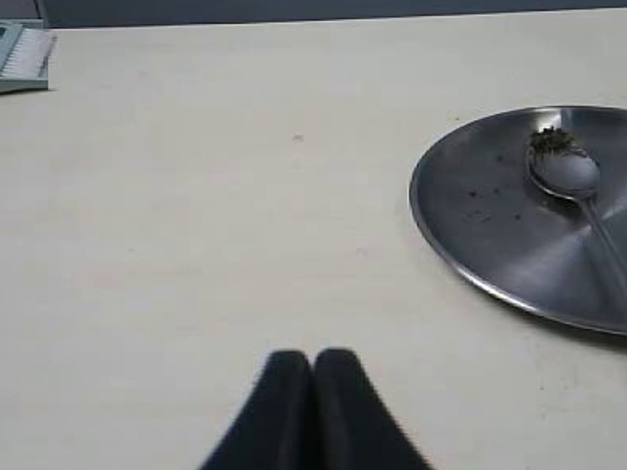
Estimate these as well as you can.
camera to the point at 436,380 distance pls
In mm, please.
About 347mm
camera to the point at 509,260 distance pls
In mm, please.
About 402mm
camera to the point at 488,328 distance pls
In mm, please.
About 371mm
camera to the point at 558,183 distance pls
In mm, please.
About 439mm
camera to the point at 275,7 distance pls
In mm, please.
About 988mm
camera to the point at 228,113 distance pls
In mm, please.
About 545mm
